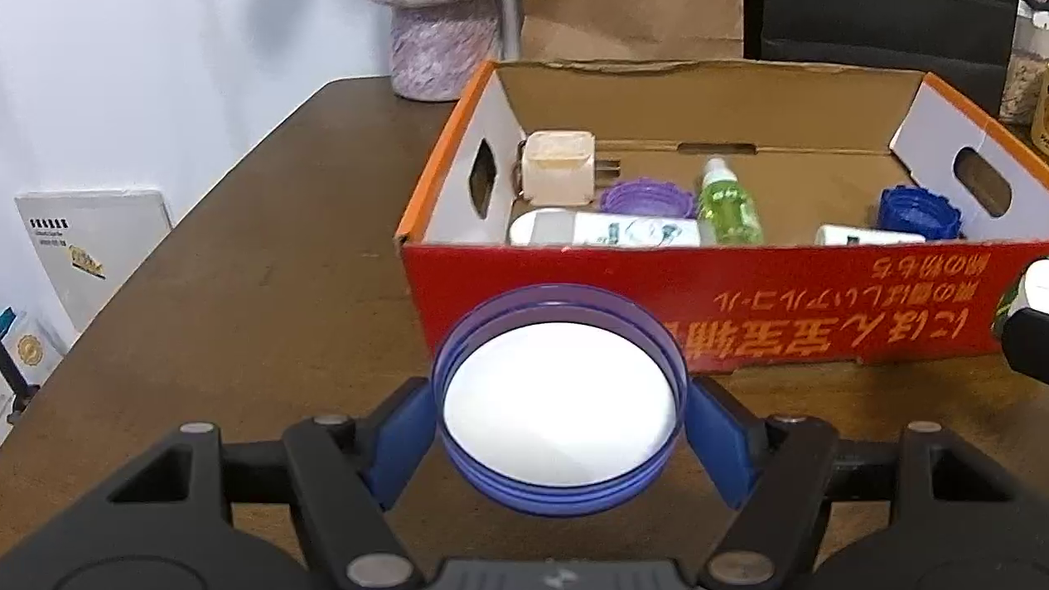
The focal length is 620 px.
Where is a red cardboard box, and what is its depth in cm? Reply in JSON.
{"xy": [817, 299], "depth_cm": 22.8}
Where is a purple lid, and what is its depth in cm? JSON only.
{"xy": [560, 398], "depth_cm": 15.3}
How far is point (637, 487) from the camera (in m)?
0.138
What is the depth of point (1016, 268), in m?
0.216
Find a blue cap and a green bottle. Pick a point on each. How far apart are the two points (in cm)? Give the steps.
Blue cap: at (918, 210), depth ~ 32.5 cm
Green bottle: at (727, 204), depth ~ 31.3 cm
Gap in the image plane ~ 12.6 cm
Depth gap = 32.5 - 31.3 = 1.2 cm
Distance = sqrt(gap in the image plane**2 + depth gap**2) = sqrt(12.6**2 + 1.2**2) = 12.7 cm
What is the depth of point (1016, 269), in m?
0.217
